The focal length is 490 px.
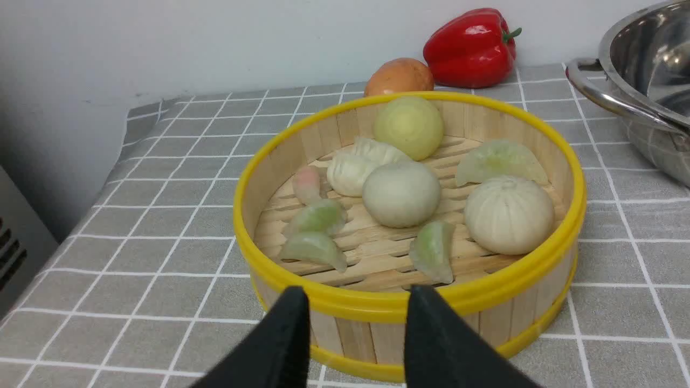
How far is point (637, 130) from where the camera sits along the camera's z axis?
34.6 cm

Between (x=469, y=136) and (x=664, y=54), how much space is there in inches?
8.05

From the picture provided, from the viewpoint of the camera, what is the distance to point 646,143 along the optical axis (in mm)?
348

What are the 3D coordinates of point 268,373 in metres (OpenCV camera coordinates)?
(-0.012, 0.027, 0.077)

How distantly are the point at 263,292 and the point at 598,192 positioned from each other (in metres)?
0.255

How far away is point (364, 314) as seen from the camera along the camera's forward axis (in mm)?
228

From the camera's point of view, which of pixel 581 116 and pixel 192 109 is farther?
pixel 192 109

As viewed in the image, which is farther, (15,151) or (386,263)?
(15,151)

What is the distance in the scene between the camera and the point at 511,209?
0.285 m

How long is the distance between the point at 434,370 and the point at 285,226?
0.271m

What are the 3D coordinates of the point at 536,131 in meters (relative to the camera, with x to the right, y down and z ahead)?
(0.132, -0.048, 0.341)

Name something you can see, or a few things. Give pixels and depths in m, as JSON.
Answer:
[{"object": "red pepper", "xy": [469, 49], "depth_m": 0.479}, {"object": "brown potato", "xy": [399, 78], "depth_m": 0.441}, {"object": "grey tablecloth", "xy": [162, 226], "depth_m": 0.405}, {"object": "pot", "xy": [641, 60], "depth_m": 0.438}, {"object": "steamer", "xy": [539, 302], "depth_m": 0.255}]

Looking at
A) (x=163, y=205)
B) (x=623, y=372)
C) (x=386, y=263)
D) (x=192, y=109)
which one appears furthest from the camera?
(x=192, y=109)

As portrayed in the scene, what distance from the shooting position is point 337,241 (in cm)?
33.9

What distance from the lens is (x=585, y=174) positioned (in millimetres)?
381

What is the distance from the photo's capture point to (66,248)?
40.3 centimetres

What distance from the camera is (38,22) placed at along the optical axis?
57.1cm

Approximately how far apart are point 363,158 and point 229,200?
0.422ft
